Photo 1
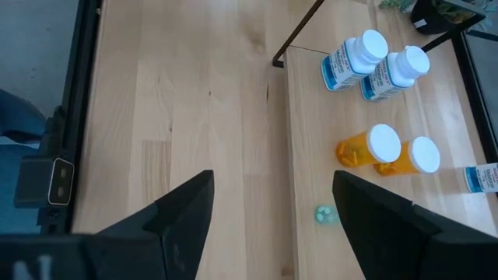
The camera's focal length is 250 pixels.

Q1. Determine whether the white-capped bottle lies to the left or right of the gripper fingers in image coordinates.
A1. right

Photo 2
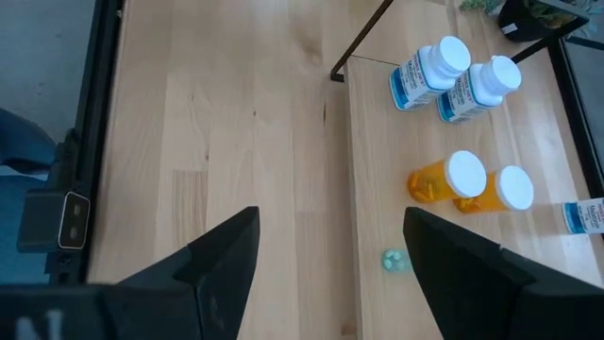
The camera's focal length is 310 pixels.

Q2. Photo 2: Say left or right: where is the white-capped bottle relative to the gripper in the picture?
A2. right

